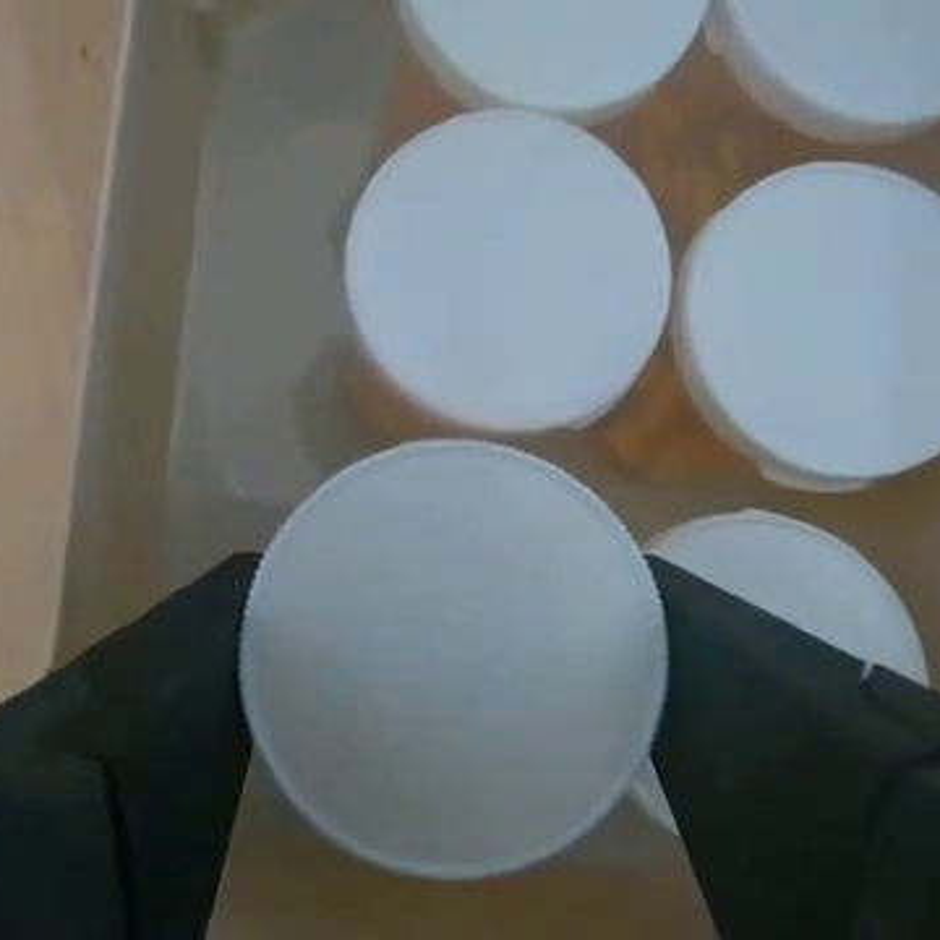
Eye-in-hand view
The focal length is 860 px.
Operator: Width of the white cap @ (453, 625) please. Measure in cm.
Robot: It's about 4.3 centimetres across.
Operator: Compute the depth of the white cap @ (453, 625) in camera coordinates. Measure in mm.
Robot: Depth: 86 millimetres.
